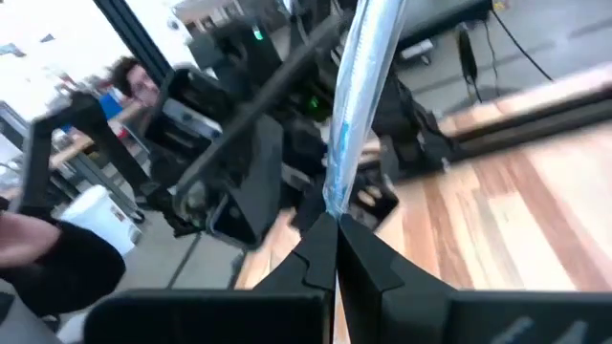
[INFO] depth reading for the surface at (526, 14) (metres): 3.05
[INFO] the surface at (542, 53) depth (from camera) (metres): 2.39
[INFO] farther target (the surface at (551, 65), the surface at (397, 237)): surface at (551, 65)
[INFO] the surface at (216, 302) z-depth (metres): 0.03
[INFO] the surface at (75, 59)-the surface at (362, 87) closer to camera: surface at (362, 87)
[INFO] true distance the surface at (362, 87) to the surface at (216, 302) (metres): 0.09
